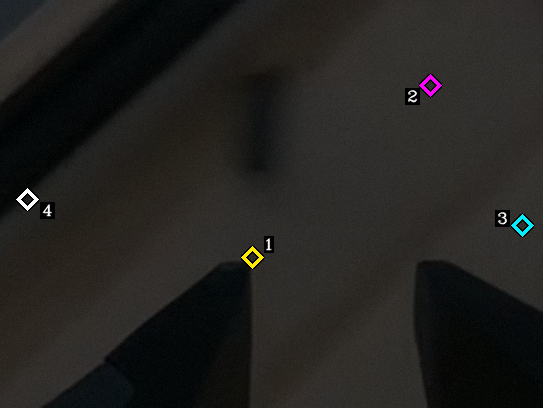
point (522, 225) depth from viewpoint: 232 millimetres
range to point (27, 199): 241 millimetres
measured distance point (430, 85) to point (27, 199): 129 millimetres
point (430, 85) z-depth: 241 millimetres
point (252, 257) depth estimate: 235 millimetres
